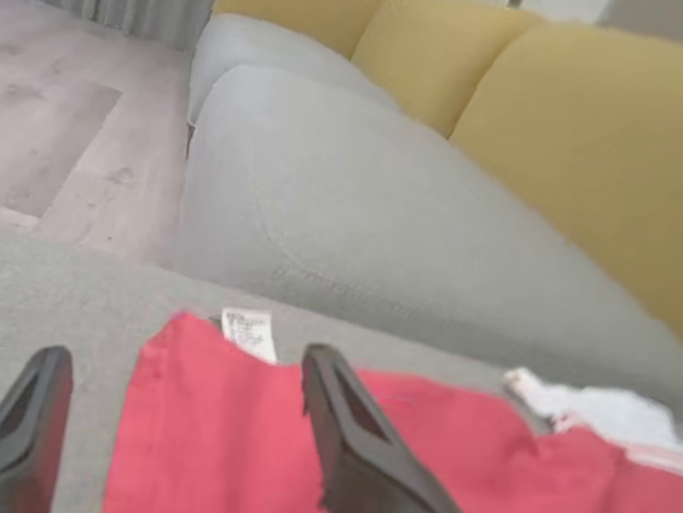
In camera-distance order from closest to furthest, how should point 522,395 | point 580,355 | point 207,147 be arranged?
point 522,395 < point 580,355 < point 207,147

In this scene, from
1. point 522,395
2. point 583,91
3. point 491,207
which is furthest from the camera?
point 583,91

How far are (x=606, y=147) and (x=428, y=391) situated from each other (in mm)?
947

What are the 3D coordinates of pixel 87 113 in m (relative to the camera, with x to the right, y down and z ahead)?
(-0.759, -0.445, 1.724)

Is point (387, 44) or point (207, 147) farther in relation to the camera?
point (387, 44)

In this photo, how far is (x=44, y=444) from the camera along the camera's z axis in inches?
2.95

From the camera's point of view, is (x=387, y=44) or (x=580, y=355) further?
(x=387, y=44)

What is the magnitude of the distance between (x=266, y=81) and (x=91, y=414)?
1097 mm

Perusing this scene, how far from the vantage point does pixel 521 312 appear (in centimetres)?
62.9

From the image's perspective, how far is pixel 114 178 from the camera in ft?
4.53

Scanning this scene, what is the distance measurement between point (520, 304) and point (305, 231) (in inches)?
8.78

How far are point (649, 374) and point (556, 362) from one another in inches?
4.46

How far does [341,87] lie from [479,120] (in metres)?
0.33

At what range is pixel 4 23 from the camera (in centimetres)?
232.6

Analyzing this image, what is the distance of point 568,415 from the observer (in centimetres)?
37.3

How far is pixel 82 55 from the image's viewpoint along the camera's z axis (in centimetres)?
237.3

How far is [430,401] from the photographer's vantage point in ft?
0.91

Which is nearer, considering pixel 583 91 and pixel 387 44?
pixel 583 91

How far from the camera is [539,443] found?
307 mm

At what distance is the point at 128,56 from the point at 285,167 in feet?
7.52

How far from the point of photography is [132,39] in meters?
3.09

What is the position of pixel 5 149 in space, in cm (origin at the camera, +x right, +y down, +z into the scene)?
(-76.6, -25.9, 126.2)

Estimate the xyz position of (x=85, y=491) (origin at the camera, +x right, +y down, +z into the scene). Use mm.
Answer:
(-80, 75, 170)
